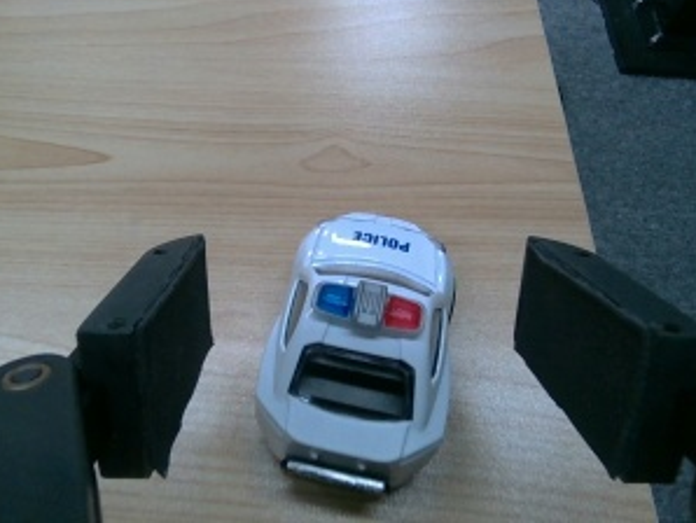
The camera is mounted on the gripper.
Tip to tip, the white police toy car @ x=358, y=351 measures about 6.5 centimeters.
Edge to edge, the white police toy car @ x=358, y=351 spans 3.9 centimeters.
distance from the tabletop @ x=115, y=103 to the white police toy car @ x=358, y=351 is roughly 13.2 centimeters
